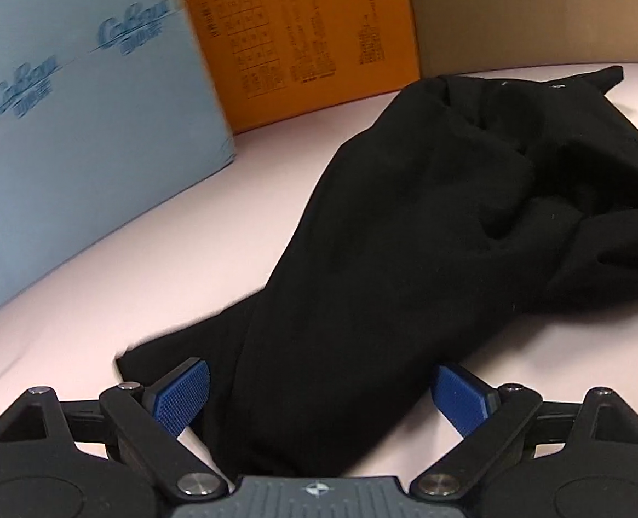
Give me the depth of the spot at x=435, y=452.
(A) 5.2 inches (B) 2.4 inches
A
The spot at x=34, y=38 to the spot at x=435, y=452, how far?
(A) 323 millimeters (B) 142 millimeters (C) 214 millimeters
A
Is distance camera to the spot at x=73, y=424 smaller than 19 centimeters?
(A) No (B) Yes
B
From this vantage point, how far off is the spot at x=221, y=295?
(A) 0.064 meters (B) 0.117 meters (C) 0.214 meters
C
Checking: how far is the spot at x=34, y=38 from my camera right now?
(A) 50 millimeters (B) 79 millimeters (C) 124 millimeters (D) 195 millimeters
D
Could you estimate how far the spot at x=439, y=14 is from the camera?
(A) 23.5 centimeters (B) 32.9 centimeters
B
